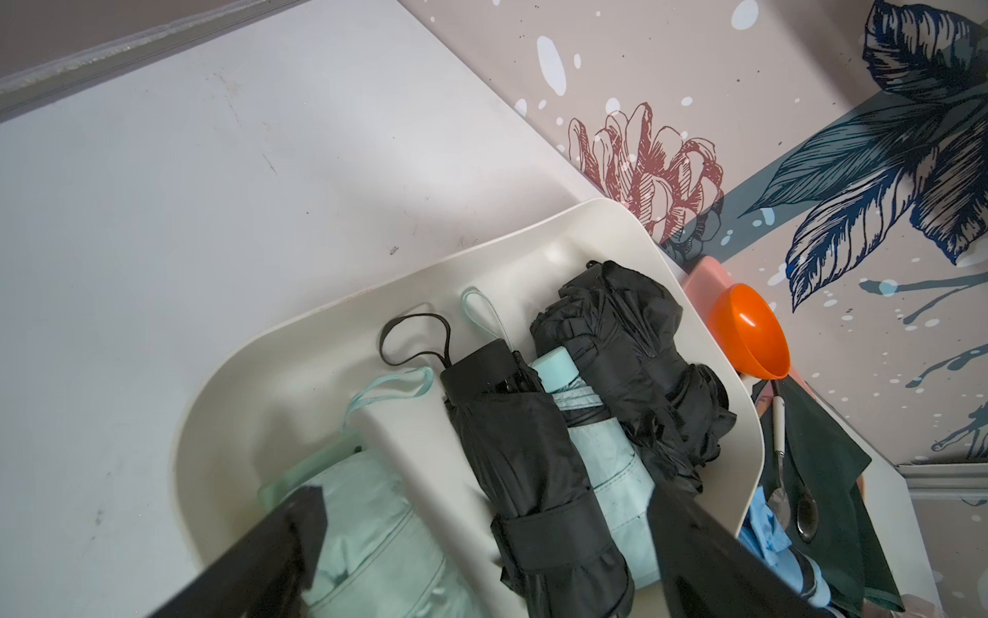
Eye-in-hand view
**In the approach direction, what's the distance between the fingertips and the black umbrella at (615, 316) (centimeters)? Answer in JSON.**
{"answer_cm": 18.5}

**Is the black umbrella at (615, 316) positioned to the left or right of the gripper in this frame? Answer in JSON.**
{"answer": "right"}

